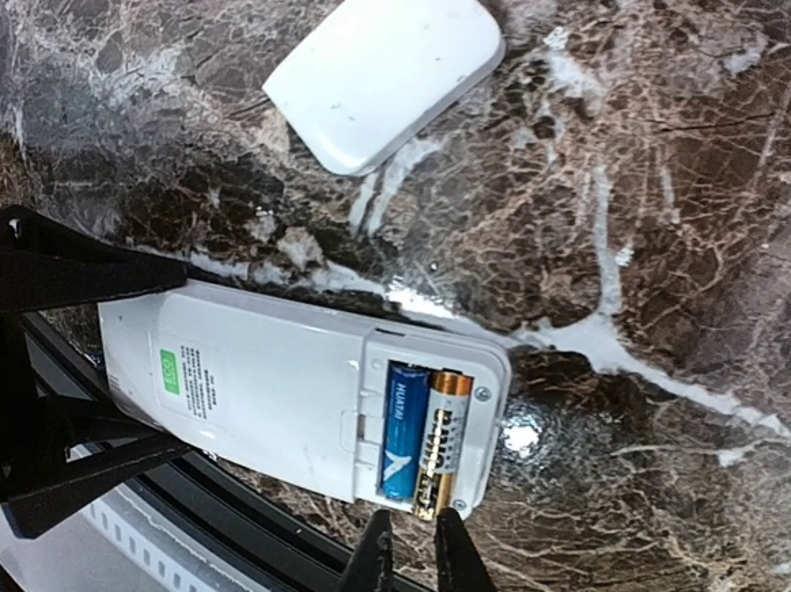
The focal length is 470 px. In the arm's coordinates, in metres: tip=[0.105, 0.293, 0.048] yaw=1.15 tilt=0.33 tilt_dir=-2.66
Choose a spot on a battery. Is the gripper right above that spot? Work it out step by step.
Battery: pixel (450, 386)
Where the gripper would land: (436, 472)
Error right in the picture ≈ 0.003 m
Error up in the picture ≈ 0.024 m
Picture right, in the arm's axes = (cos(yaw), sin(yaw)) = (cos(1.15), sin(1.15)) = (0.408, 0.913)
Picture up, in the arm's axes = (-sin(yaw), cos(yaw)) = (-0.913, 0.408)
Move = error right × picture right + error up × picture up = 0.003 × (0.408, 0.913) + 0.024 × (-0.913, 0.408) = (-0.021, 0.013) m
New position = tip + move = (0.105, 0.293) + (-0.021, 0.013) = (0.084, 0.306) m
Length of the move = √((-0.021)² + 0.013²) = 0.025 m
Lined up (within 0.02 m)? 0.025 ≥ 0.02, so no
